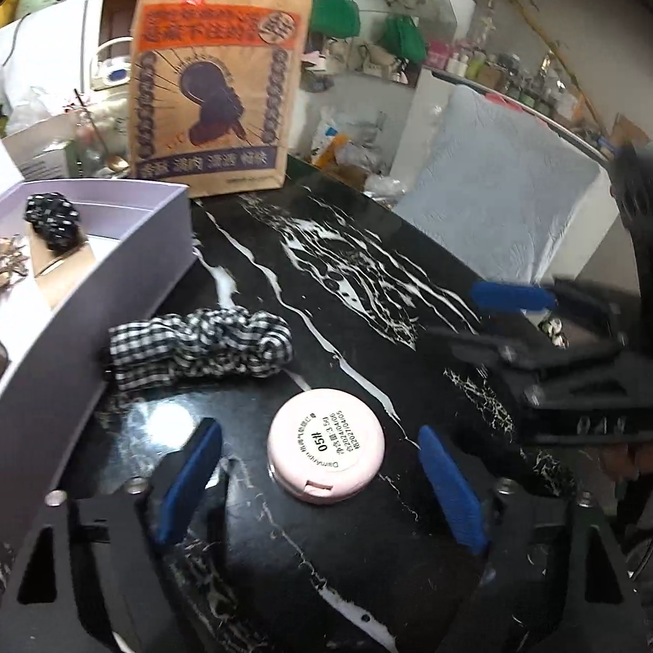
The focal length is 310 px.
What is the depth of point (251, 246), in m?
0.227
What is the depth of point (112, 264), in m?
0.121
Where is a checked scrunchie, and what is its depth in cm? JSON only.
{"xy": [202, 347], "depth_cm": 13.6}
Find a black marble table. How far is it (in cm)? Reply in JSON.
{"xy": [370, 282], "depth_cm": 22.3}
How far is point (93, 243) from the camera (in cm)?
19.9
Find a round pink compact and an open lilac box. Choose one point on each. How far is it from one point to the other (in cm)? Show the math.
Round pink compact: pixel (326, 443), depth ≈ 11.9 cm
Open lilac box: pixel (69, 327), depth ≈ 10.2 cm
Gap across the image ≈ 12.1 cm
Depth gap = 11.9 − 10.2 = 1.7 cm
Total distance = √(gap across the image² + depth gap²) = √(12.1² + 1.7²) = 12.2 cm
